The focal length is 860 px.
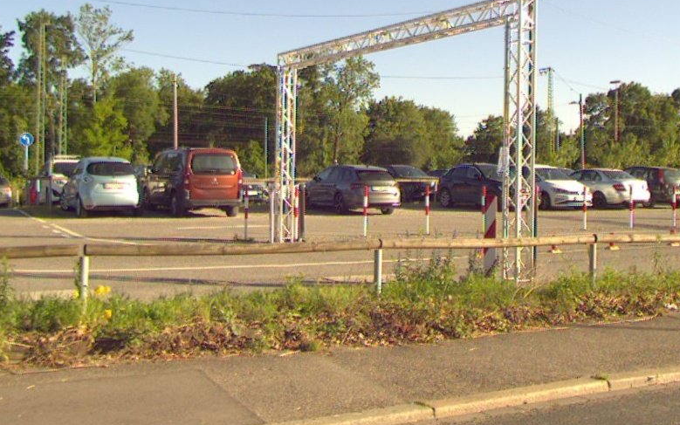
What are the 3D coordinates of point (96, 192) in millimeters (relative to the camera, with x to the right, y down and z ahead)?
(-6354, -522, 22298)

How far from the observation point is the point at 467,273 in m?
10.1

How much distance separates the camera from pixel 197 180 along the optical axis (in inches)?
900

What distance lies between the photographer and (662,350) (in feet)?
25.1

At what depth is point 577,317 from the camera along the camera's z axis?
354 inches

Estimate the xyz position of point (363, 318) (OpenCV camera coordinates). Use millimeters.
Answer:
(219, 960, 8168)

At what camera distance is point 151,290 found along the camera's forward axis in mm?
9648

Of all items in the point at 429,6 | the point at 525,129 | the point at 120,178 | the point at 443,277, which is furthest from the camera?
the point at 120,178

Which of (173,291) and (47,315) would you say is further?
(173,291)

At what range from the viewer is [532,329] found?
827 centimetres

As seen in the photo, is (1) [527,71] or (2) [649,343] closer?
(2) [649,343]

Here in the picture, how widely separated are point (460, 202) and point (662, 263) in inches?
591

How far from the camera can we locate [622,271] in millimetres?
9926

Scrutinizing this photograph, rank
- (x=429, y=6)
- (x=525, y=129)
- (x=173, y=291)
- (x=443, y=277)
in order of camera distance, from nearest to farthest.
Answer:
(x=173, y=291) < (x=443, y=277) < (x=525, y=129) < (x=429, y=6)

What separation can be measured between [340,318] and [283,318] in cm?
56

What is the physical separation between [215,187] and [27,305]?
50.0 feet

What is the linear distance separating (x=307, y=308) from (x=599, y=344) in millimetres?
2674

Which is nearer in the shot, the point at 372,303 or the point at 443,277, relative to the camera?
the point at 372,303

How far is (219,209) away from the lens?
2234cm

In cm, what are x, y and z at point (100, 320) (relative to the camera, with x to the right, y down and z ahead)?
(-198, 85, 711)

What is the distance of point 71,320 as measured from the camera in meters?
7.17

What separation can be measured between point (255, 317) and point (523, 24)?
205 inches

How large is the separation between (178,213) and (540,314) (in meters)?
13.3
